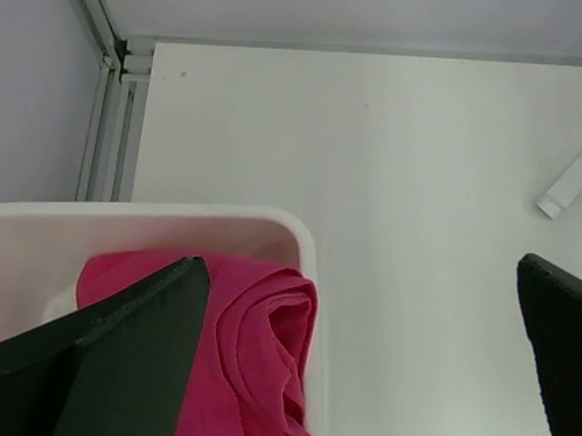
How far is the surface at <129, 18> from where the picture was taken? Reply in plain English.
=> Looks like 27.1 in.
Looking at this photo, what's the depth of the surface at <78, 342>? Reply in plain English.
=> 3.6 in from the camera.
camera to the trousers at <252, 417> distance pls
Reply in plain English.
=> I'd estimate 12.5 in.
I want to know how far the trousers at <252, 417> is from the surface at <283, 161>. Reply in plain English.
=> Best guess: 14.5 in.
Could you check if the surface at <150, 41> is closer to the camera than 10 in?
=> no
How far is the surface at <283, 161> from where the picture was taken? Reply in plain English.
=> The depth is 25.1 in.
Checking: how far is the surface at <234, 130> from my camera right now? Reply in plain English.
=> 25.7 in from the camera.
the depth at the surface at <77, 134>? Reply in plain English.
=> That's 26.2 in.
